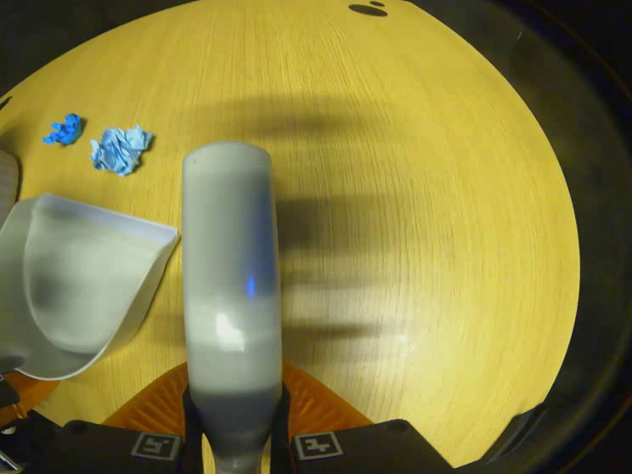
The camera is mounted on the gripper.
- Guess how far the broom at (232, 278) is from the lens.
[a] 2.0 centimetres
[b] 8.5 centimetres
[c] 17.6 centimetres
[d] 4.1 centimetres
- [b] 8.5 centimetres
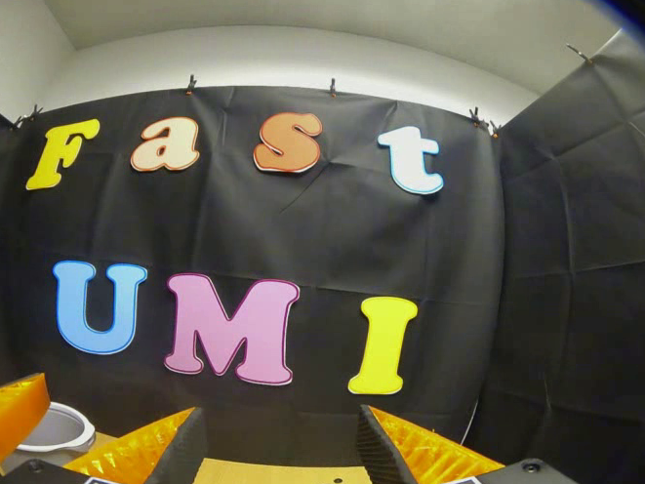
- Guess how far the surface at (371, 153) is from the lens.
[a] 118.1 centimetres
[b] 250.1 centimetres
[c] 55.7 centimetres
- [a] 118.1 centimetres
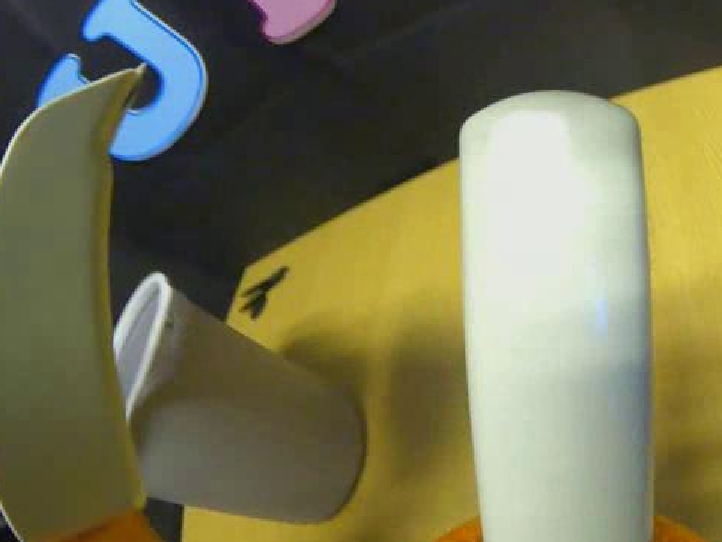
- Guess how far the surface at (504, 487) is from the lens.
[a] 3.9 centimetres
[b] 1.8 centimetres
[c] 17.7 centimetres
[d] 8.3 centimetres
- [d] 8.3 centimetres
